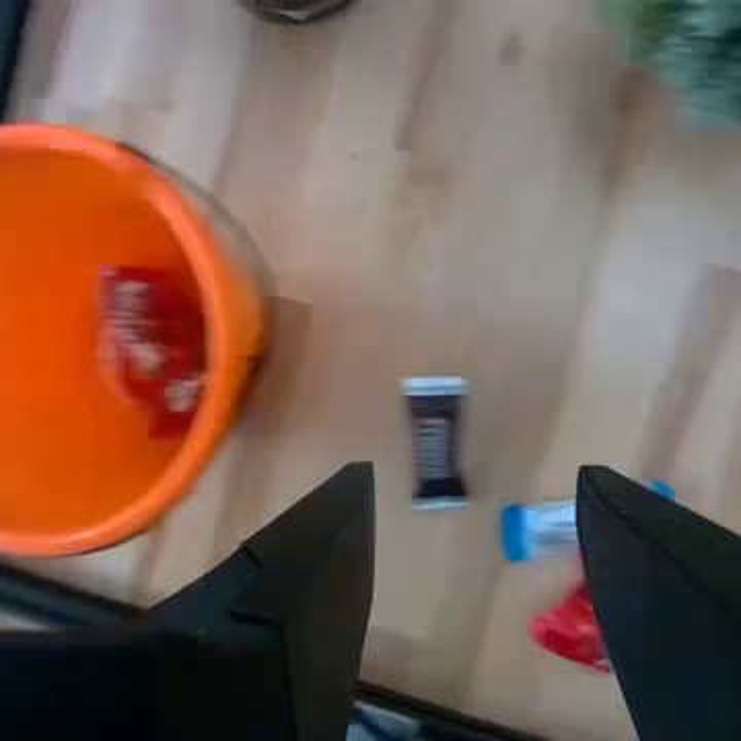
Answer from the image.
How far is the orange bucket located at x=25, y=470 beyond where the jaws currently end, along the gripper axis? Use a full sentence.
Answer: Measured along the approach axis, the fingertips are short of the orange bucket by 17.1 cm.
Before grasping the orange bucket, does the gripper need to go left?
Answer: yes
